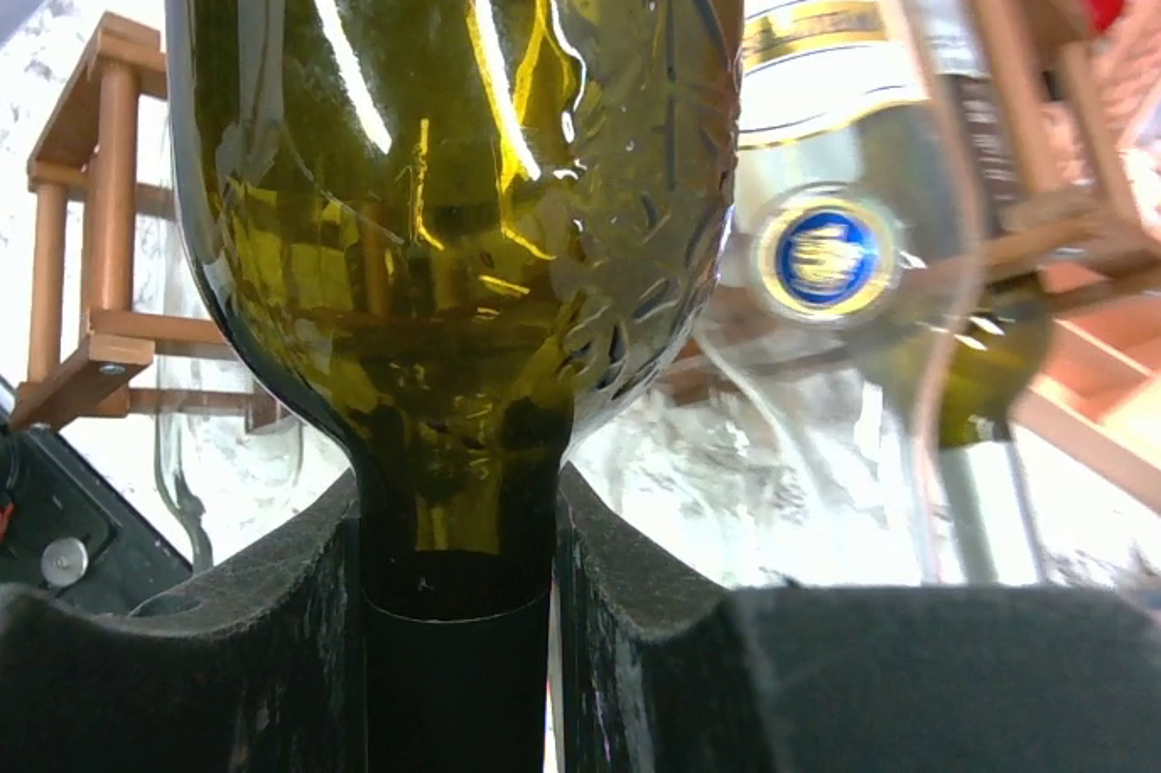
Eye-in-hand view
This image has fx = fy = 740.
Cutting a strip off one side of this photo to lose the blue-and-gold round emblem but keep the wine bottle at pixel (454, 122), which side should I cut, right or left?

Right.

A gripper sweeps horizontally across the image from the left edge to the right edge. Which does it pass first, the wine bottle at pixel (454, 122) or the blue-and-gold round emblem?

The wine bottle.

